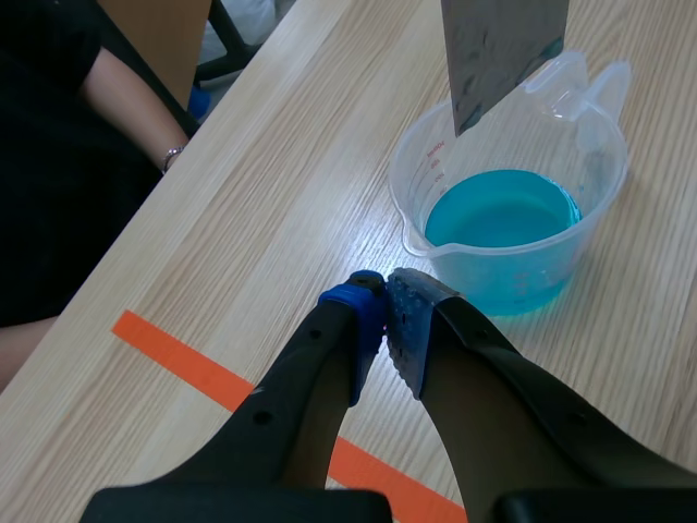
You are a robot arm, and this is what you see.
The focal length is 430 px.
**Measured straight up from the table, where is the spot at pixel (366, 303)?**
about 5.4 inches

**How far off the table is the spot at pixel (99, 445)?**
about 0.0 inches

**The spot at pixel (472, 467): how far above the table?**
about 5.2 inches

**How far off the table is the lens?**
about 9.2 inches

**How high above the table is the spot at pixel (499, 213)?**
about 0.6 inches

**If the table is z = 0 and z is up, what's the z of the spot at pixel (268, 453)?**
about 6.9 inches

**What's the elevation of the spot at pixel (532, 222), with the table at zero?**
about 0.7 inches

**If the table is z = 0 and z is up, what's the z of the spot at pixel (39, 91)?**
about 1.3 inches

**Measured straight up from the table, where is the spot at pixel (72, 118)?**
about 0.0 inches

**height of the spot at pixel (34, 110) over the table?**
about 1.2 inches

